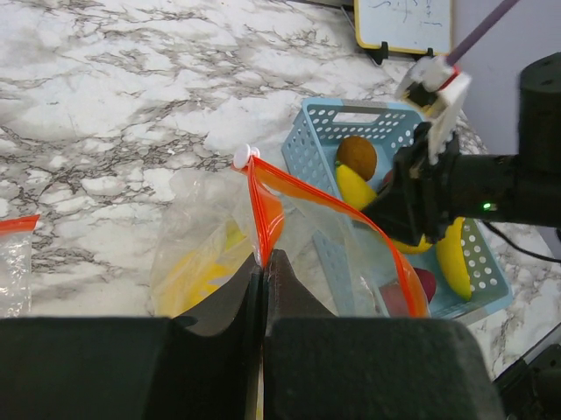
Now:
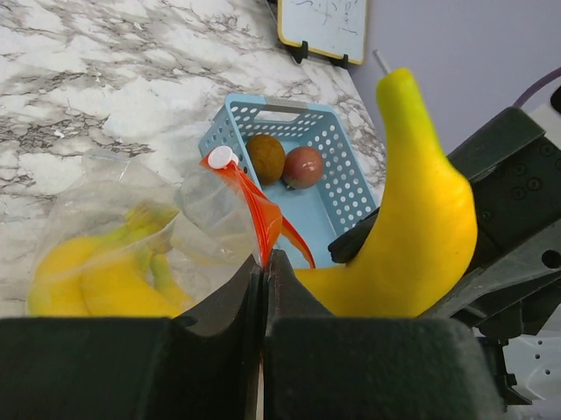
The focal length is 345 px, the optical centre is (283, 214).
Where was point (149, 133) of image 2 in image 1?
[241, 145]
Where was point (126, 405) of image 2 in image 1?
on the gripper
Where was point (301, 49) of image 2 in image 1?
[380, 50]
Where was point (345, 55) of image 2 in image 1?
[430, 49]
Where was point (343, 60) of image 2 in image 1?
[427, 55]
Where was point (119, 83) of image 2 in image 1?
[215, 104]
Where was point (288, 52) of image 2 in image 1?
[368, 55]
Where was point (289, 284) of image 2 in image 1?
on the gripper
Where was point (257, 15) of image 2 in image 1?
[335, 25]
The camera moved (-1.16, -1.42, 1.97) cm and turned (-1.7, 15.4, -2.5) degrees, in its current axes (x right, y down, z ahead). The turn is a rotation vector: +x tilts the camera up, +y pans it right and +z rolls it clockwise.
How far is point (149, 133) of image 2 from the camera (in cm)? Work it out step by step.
Match in image 1: (241, 145)
Lens distortion: small
Corrected for the turn = (241, 145) rotated by (1.7, -15.4, 2.5) degrees = (144, 125)
Shift in y = 125 - 133 = -8 px, too small to triangulate
Depth ≈ 38.9 cm
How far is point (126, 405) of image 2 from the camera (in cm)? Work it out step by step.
Match in image 1: it moves with the camera, so can't triangulate
Depth ≈ 2.8 cm
